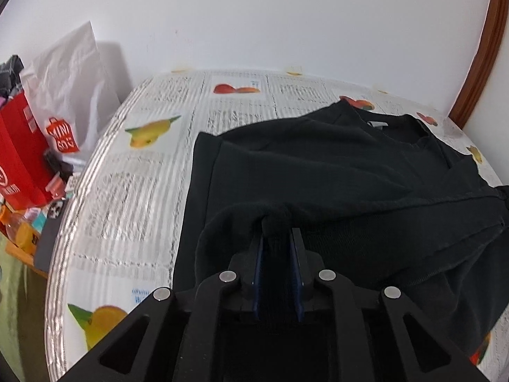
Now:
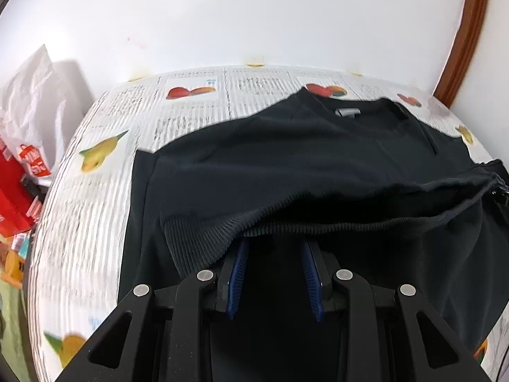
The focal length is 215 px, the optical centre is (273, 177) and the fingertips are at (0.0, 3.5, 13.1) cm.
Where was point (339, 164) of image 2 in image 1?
[374, 166]
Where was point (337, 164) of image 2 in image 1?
[373, 165]
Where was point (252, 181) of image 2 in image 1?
[308, 170]
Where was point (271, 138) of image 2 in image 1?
[319, 138]
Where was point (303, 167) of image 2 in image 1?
[347, 165]
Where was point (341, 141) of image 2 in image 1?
[373, 148]
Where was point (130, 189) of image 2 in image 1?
[189, 168]
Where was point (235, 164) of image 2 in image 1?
[292, 156]
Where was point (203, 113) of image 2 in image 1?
[252, 110]
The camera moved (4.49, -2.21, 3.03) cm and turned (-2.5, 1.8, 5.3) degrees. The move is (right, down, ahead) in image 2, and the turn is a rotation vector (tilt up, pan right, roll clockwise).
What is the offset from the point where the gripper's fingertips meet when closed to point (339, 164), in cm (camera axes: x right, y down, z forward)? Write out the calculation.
Same point in image 1: (374, 166)
Lens distortion: too large to triangulate
Depth ~ 21.1 cm
Right of the camera ~ 6.7 cm
Down from the camera ~ -1.4 cm
From the fingertips = (right, down, depth) - fingertips = (6.7, -1.4, 21.1) - (0.0, 3.5, 13.1) = (6.7, -4.9, 8.0) cm
Between the fingers? no
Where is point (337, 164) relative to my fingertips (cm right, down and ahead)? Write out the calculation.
Same point in image 1: (373, 165)
Lens distortion: too large to triangulate
Depth ~ 21.1 cm
Right of the camera ~ 6.6 cm
Down from the camera ~ -1.4 cm
From the fingertips = (right, down, depth) - fingertips = (6.6, -1.4, 21.1) - (0.0, 3.5, 13.1) = (6.6, -4.9, 8.0) cm
Between the fingers? no
